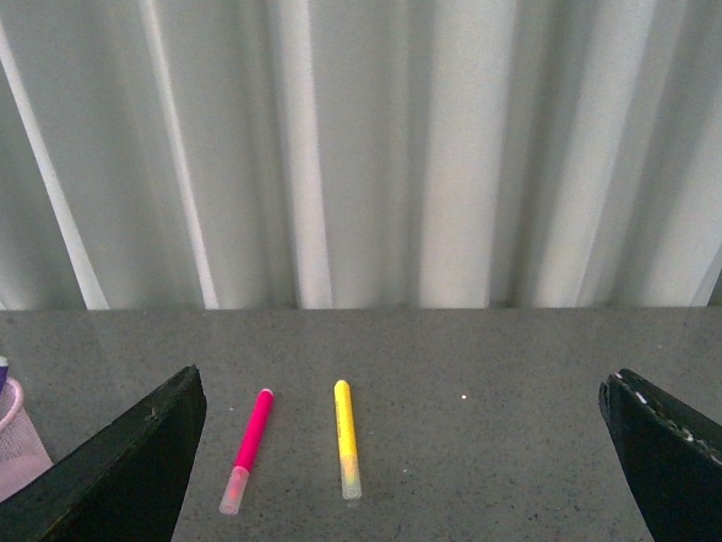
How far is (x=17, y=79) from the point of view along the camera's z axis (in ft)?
1.606

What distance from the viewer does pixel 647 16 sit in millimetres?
464

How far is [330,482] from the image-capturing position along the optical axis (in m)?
0.413

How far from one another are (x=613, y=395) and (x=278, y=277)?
0.603m

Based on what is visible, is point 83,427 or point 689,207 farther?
point 689,207

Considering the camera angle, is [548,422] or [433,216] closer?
[548,422]

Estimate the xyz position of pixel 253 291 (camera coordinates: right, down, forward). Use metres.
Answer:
(-0.149, 0.028, 0.672)

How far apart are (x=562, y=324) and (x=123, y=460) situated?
616 millimetres

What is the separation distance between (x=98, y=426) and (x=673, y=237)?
0.698 meters

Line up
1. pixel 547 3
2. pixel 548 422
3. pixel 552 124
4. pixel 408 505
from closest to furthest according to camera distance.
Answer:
pixel 408 505 → pixel 548 422 → pixel 547 3 → pixel 552 124

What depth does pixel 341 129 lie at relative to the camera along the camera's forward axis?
1.764 feet

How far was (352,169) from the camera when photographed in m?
0.569

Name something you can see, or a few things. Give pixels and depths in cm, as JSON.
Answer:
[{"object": "pink pen", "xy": [249, 448], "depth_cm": 43.4}]

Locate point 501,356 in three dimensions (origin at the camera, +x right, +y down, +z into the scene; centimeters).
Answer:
(16.1, 9.8, 56.0)

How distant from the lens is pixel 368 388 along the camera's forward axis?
0.515 m

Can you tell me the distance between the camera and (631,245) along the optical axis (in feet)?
2.194

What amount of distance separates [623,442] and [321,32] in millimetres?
478

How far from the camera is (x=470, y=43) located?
0.483m
